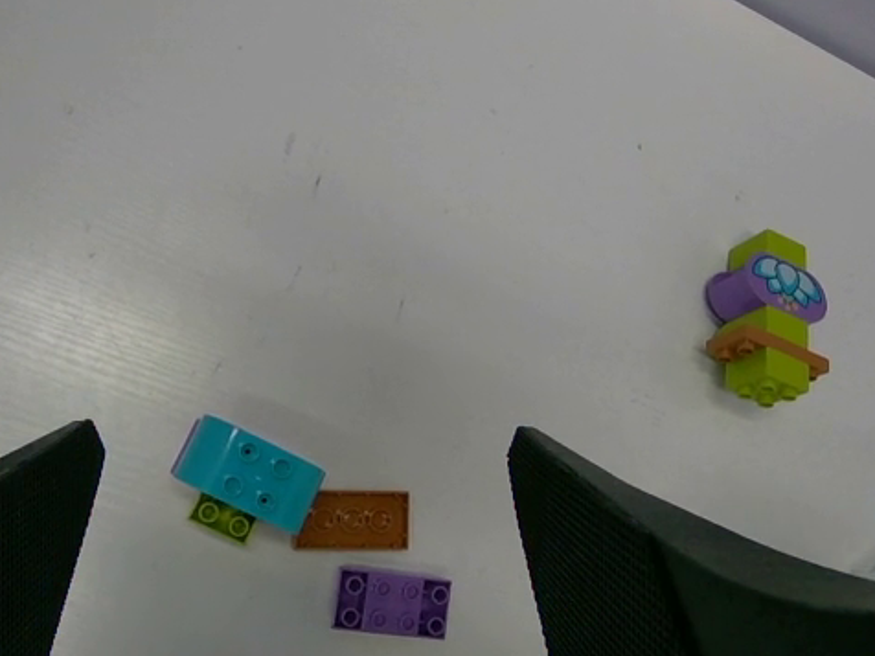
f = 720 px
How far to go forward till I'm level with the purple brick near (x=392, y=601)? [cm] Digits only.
5.9
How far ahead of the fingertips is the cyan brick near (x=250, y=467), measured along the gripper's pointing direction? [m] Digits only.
0.079
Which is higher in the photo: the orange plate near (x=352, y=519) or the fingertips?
The fingertips.
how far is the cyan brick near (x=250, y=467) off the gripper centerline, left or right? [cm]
3.0 to the left
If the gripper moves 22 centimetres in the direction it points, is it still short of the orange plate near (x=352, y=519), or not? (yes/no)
No.
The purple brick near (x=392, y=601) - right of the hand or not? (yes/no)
Yes.
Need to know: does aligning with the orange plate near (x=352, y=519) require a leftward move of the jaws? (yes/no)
No.
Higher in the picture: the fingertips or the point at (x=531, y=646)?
The fingertips.
